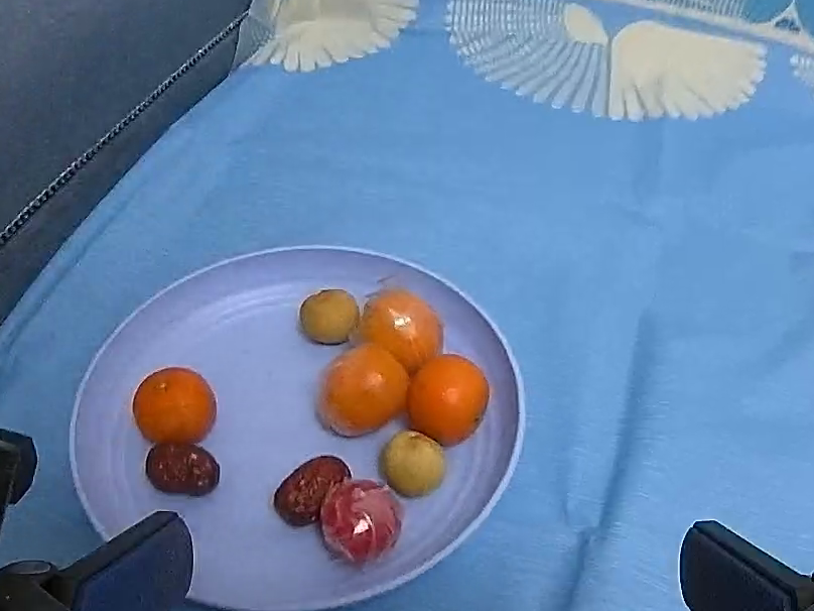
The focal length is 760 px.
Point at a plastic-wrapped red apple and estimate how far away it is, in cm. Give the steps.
Pixel: (362, 518)
Opposite edges: (361, 480), (361, 564)
Apparent size = 564 - 480 = 84 px
Physical size: about 3.2 cm
Depth = focal length * physical size / apparent size = 760 * 3.2 / 84 = 29.0 cm
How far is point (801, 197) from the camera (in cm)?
44.6
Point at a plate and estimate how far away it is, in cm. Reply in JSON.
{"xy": [228, 323], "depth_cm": 36.7}
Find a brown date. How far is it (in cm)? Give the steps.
Pixel: (300, 496)
Opposite edges: (283, 519), (335, 457)
Apparent size = sqrt((335 - 283)^2 + (519 - 457)^2) = 81 px
Physical size: about 3.2 cm
Depth = focal length * physical size / apparent size = 760 * 3.2 / 81 = 30.0 cm
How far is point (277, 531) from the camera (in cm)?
29.4
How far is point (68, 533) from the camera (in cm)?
29.0
